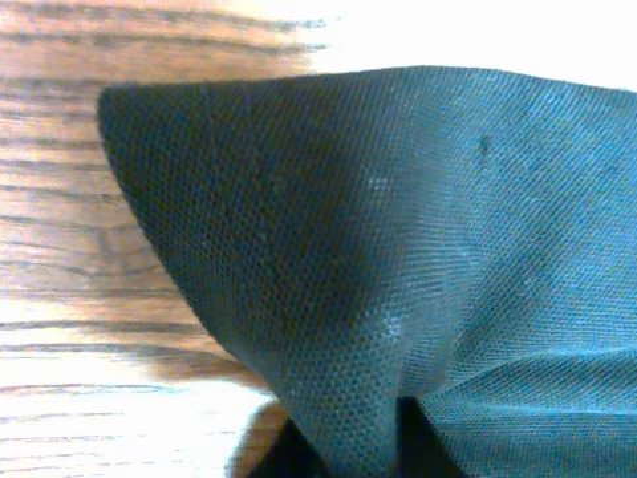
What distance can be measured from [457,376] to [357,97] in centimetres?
6.2

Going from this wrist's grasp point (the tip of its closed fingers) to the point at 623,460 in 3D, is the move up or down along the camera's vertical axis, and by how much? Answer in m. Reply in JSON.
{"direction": "down", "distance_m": 0.024}

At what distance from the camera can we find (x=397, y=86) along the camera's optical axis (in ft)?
0.25

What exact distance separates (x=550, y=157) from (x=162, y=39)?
7.4cm

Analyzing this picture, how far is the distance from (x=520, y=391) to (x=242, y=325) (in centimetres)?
6.7

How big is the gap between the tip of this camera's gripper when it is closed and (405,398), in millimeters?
19

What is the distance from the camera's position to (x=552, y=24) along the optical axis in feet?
0.25

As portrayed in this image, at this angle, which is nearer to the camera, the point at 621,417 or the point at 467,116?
the point at 467,116

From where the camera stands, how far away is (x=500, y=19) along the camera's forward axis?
75mm

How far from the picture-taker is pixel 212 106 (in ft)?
0.24

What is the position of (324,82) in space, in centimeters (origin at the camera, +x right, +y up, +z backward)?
(0.1, 2.7, -7.5)

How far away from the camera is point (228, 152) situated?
7.5 cm

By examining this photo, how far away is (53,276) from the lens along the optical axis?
0.09m

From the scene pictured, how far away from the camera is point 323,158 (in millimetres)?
74

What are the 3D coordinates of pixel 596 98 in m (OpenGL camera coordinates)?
(0.054, 0.027, -0.079)

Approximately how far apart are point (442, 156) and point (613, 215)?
0.04 meters

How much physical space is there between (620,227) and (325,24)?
7.2cm

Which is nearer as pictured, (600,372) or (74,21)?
(74,21)

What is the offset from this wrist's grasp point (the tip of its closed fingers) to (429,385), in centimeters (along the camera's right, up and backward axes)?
(1.5, 0.3, 0.5)

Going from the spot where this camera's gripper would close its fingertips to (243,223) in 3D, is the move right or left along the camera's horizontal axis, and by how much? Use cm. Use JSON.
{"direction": "left", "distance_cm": 2.1}

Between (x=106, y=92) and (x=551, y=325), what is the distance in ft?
0.32

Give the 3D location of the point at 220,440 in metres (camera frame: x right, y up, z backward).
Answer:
(-0.022, -0.046, -0.100)

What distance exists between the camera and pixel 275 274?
0.08 m

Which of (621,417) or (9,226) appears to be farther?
(621,417)

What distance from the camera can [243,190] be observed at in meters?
0.07
